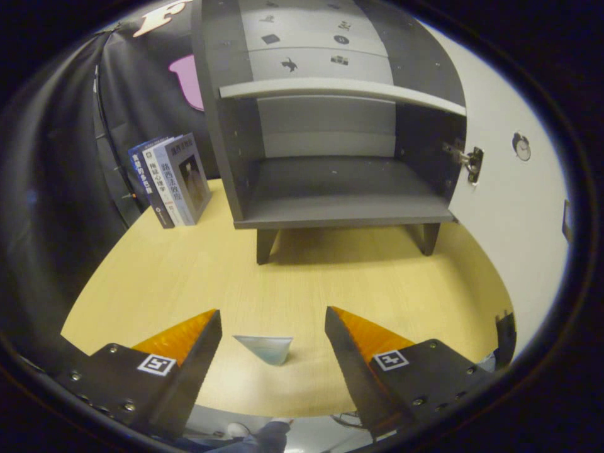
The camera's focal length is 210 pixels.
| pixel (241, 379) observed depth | 19.8 centimeters |
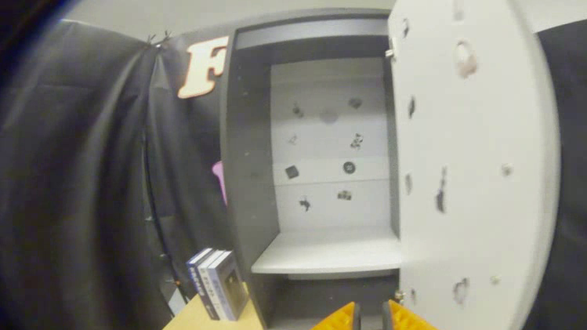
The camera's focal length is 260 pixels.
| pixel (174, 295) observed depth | 95.7 centimeters |
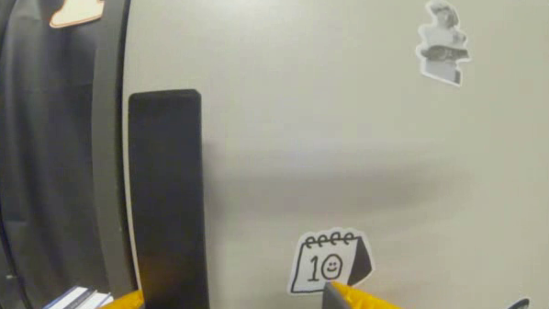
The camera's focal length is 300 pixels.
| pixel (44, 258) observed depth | 57.9 centimeters |
